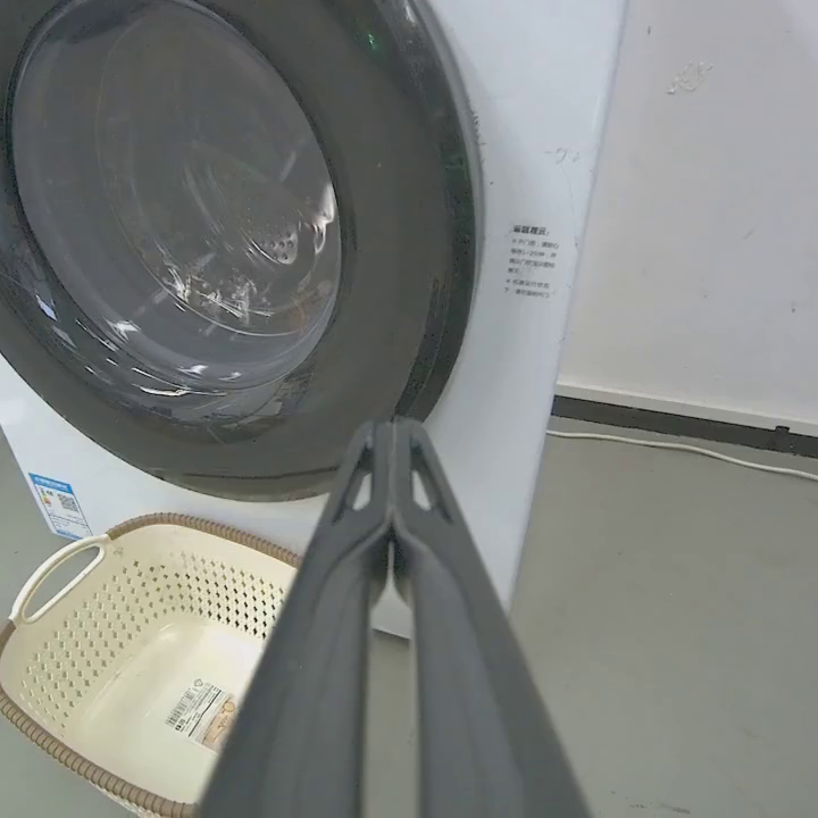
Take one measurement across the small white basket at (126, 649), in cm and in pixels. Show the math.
Actual size: about 25.6 cm
Opposite edges: (75, 771), (183, 516)
Apparent size = sqrt((183 - 75)^2 + (771 - 516)^2) = 277 px
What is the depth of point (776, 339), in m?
0.831
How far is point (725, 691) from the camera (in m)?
0.598
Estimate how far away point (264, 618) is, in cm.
63.0
